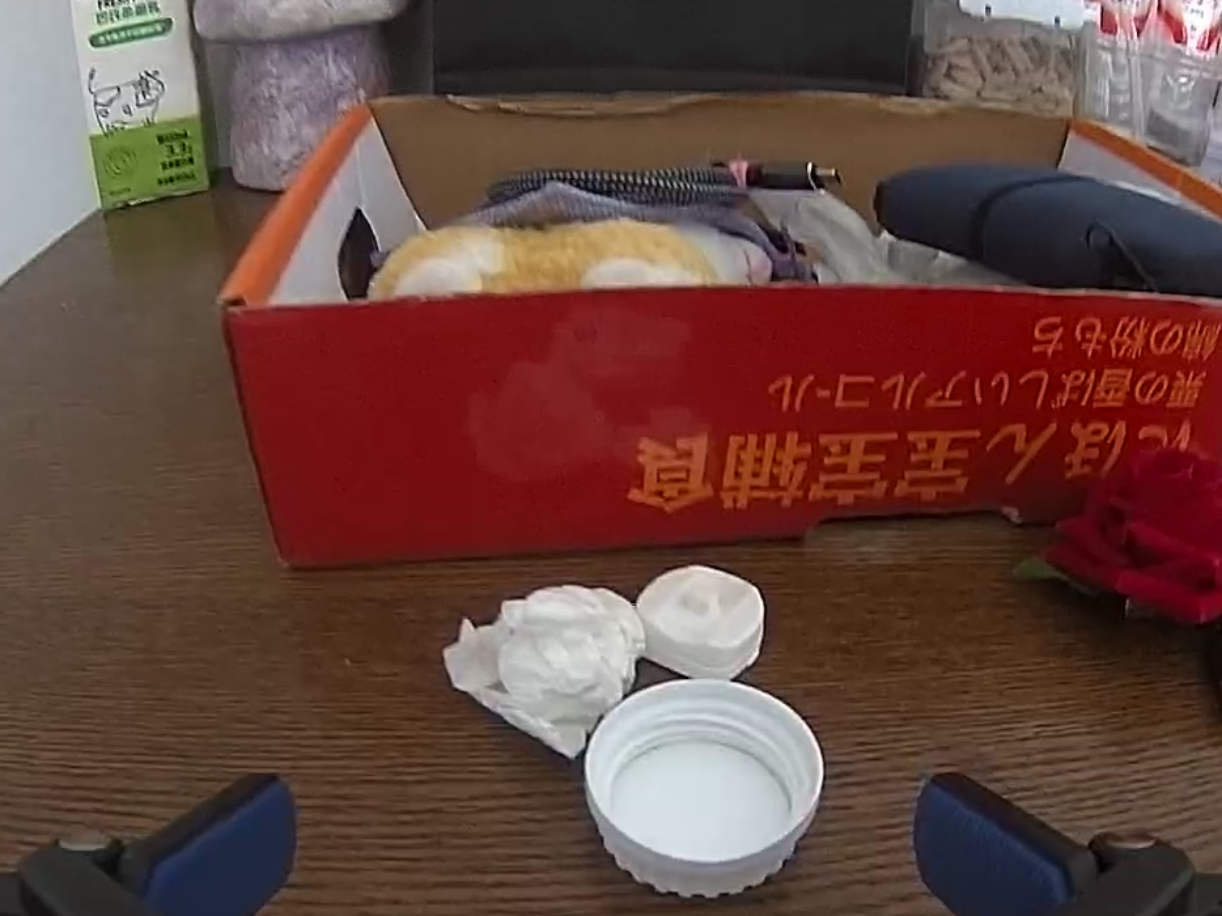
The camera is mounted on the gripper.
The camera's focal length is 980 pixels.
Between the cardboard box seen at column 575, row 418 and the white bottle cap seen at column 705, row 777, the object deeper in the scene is the cardboard box.
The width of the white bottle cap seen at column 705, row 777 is 1.6 in.
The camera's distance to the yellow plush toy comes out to 9.6 in.
